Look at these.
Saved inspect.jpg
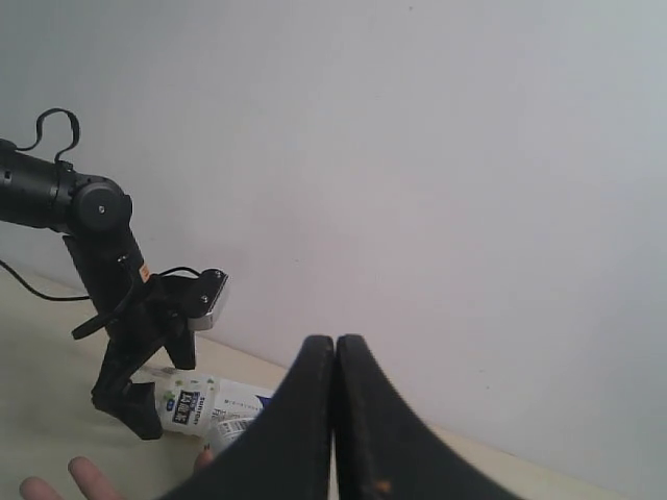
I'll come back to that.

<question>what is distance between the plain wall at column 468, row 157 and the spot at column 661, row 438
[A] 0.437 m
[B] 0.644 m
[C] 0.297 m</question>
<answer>[A]</answer>
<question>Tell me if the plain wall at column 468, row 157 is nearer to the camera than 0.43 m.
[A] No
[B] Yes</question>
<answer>[A]</answer>
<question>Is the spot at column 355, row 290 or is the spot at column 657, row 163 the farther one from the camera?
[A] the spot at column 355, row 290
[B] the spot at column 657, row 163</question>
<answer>[A]</answer>
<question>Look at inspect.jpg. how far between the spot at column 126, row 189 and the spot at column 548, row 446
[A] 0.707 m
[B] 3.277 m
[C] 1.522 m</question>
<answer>[A]</answer>
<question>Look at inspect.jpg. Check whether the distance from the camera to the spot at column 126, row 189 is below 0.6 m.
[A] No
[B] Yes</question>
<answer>[A]</answer>
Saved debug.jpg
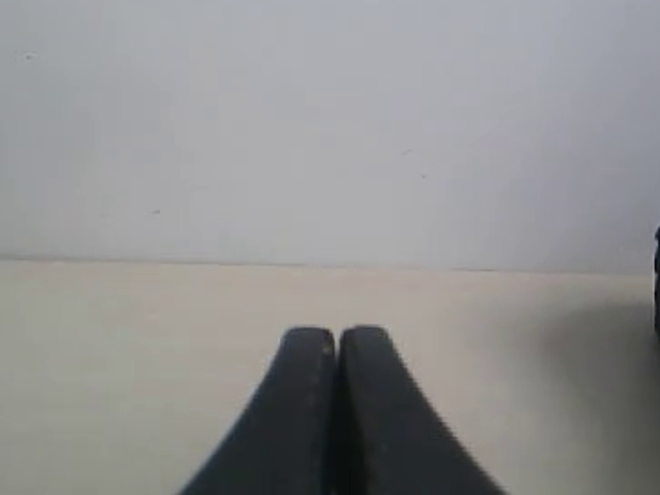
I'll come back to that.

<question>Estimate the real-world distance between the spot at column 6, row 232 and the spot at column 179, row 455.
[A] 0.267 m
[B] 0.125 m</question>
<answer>[A]</answer>
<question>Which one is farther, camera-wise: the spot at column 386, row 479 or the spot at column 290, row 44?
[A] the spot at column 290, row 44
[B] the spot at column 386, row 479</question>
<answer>[A]</answer>
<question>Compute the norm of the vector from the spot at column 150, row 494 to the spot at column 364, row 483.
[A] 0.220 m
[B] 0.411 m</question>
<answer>[B]</answer>
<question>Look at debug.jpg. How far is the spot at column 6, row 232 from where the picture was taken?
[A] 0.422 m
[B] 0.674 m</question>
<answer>[B]</answer>
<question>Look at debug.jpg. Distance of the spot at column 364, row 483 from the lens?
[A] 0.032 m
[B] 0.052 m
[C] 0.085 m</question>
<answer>[C]</answer>
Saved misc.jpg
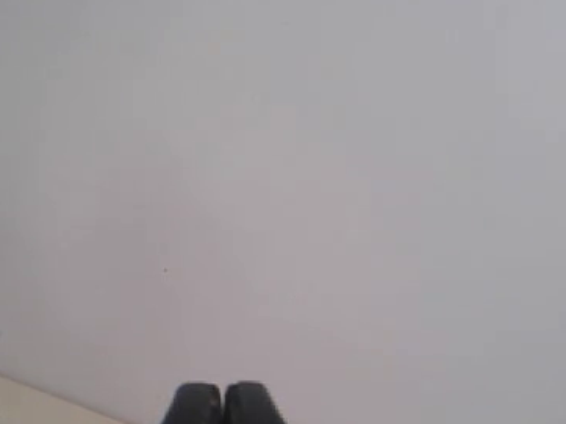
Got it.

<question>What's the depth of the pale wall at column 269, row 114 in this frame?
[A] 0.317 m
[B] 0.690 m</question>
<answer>[B]</answer>
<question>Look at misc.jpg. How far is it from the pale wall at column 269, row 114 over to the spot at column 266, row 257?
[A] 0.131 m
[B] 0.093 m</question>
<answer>[A]</answer>
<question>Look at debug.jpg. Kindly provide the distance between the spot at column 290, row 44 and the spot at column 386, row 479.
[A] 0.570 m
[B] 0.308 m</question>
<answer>[A]</answer>
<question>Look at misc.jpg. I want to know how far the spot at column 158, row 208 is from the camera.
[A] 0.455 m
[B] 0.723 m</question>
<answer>[B]</answer>
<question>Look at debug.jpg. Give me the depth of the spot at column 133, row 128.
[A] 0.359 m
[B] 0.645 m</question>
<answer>[B]</answer>
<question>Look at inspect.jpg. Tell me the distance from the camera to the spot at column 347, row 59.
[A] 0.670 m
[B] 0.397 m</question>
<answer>[A]</answer>
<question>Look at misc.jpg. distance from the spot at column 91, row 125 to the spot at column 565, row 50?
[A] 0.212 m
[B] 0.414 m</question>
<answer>[B]</answer>
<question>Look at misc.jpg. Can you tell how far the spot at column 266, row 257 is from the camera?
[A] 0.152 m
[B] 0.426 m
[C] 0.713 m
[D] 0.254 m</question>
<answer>[C]</answer>
